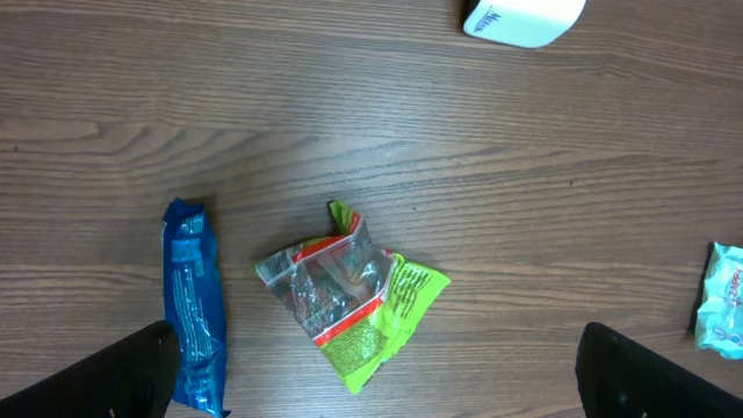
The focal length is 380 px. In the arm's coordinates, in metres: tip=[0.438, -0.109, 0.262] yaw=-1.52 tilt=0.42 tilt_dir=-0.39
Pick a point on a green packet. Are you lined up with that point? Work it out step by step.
Green packet: pixel (356, 294)
Where the gripper would land: (318, 222)
Error right in the picture ≈ 0.030 m
Error up in the picture ≈ -0.058 m
Picture right, in the arm's axes = (cos(yaw), sin(yaw)) = (cos(-1.52), sin(-1.52)) = (0.051, -0.999)
Picture up, in the arm's axes = (-sin(yaw), cos(yaw)) = (0.999, 0.051)
Move = error right × picture right + error up × picture up = 0.030 × (0.051, -0.999) + (-0.058) × (0.999, 0.051) = (-0.056, -0.033) m
Target = tip + move = (0.438, -0.109) + (-0.056, -0.033) = (0.382, -0.142) m
Distance to move = √((-0.056)² + (-0.033)²) = 0.065 m
Lined up (within 0.02 m)? 0.065 ≥ 0.02, so no
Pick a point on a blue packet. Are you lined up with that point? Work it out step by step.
Blue packet: pixel (192, 285)
Where the gripper would land: (318, 222)
Error right in the picture ≈ -0.103 m
Error up in the picture ≈ -0.045 m
Picture right, in the arm's axes = (cos(yaw), sin(yaw)) = (cos(-1.52), sin(-1.52)) = (0.051, -0.999)
Picture up, in the arm's axes = (-sin(yaw), cos(yaw)) = (0.999, 0.051)
Move = error right × picture right + error up × picture up = -0.103 × (0.051, -0.999) + (-0.045) × (0.999, 0.051) = (-0.050, 0.101) m
Target = tip + move = (0.438, -0.109) + (-0.050, 0.101) = (0.388, -0.008) m
Distance to move = √((-0.050)² + 0.101²) = 0.113 m
Lined up (within 0.02 m)? 0.113 ≥ 0.02, so no
